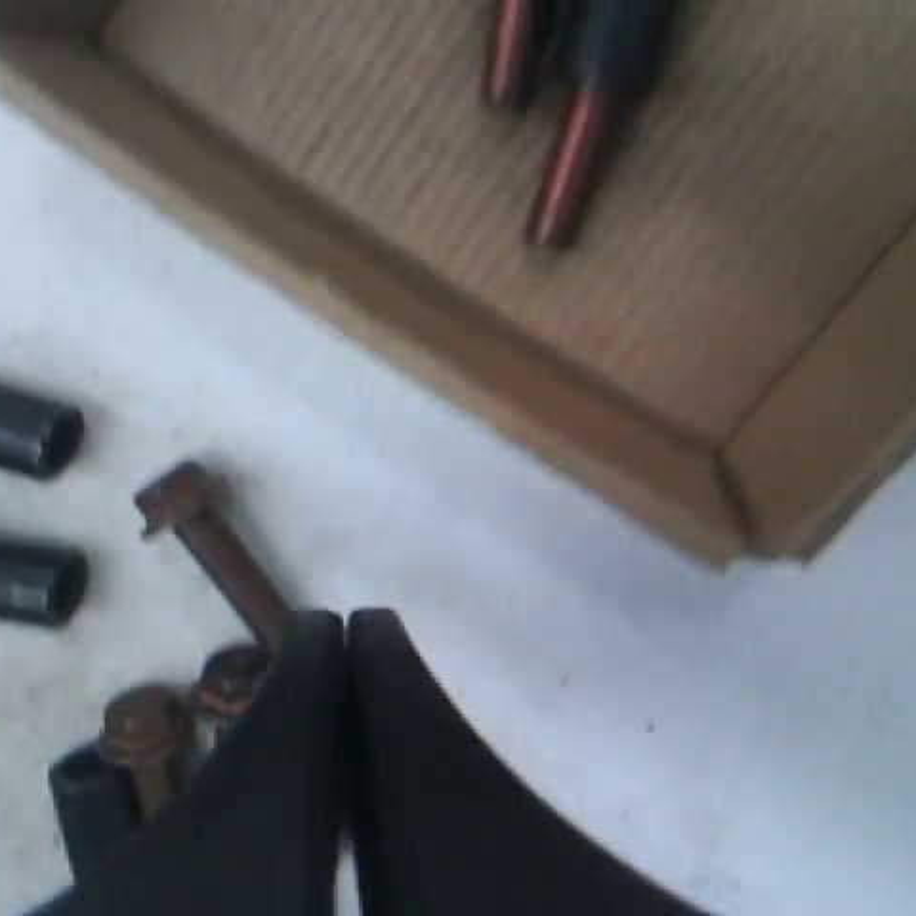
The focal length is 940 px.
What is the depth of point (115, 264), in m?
0.202
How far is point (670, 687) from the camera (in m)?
0.190
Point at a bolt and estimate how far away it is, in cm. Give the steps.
Position in the image: (176, 504)
Edges: (160, 479), (259, 641)
Size in pixels = √((259 − 160)² + (641 − 479)²) = 190 px
Actual size ≈ 4.0 cm
Depth = focal length × actual size / size in pixels = 940 × 4.0 / 190 = 19.8 cm
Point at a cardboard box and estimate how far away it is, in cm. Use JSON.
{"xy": [735, 357], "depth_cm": 17.6}
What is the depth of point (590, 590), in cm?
19.0
